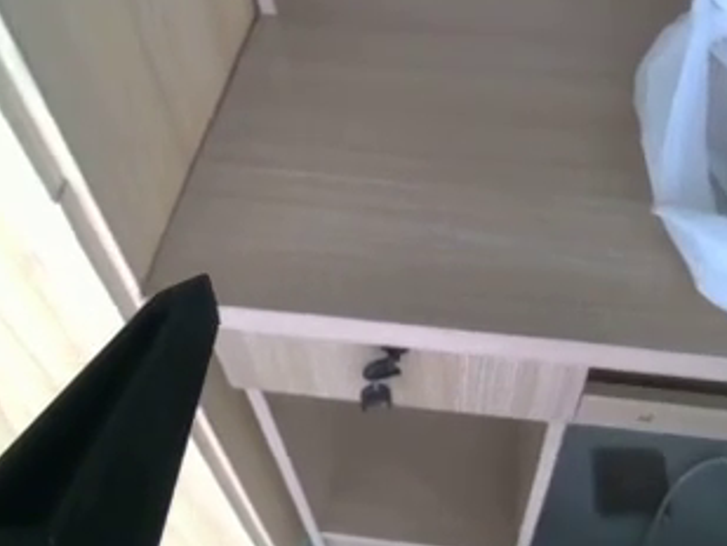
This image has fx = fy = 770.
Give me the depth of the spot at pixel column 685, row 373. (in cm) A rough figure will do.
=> It's about 51 cm away.
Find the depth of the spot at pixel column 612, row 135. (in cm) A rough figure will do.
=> Somewhere near 63 cm.
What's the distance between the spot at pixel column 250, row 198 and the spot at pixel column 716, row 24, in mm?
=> I get 404 mm.
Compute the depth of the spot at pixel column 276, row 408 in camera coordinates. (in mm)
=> Looks like 764 mm.
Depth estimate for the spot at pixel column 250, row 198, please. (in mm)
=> That's 608 mm.
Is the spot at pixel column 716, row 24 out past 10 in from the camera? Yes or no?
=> yes
